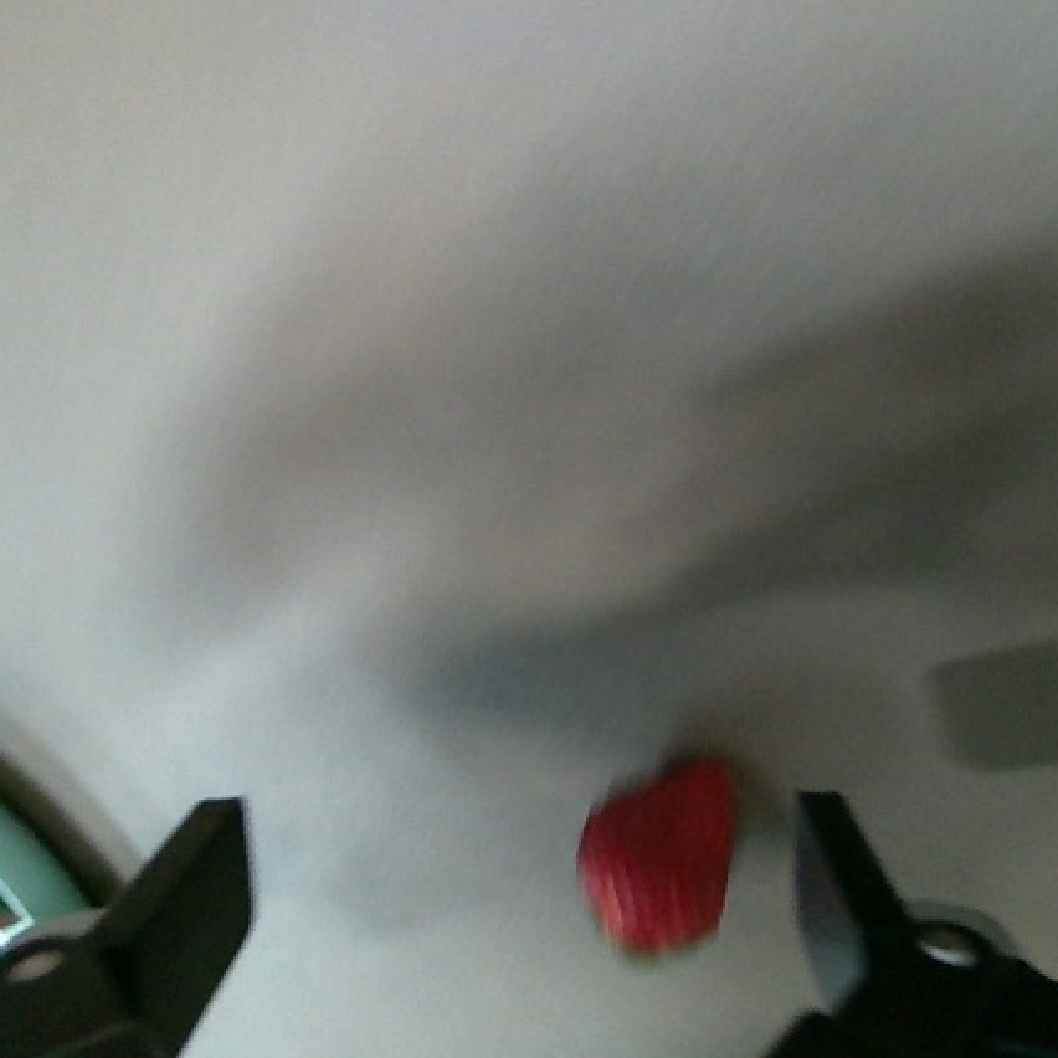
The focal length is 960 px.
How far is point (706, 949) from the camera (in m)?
0.214
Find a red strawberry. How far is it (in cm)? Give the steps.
Location: (661, 840)
Edges: (656, 776), (656, 952)
Size in pixels = 952 − 776 = 176 px
True size ≈ 3.1 cm
Depth = focal length × true size ÷ size in pixels = 960 × 3.1 ÷ 176 = 16.9 cm
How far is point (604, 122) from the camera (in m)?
0.142
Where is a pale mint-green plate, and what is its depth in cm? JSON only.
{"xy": [38, 895], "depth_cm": 37.3}
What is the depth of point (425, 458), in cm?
19.1
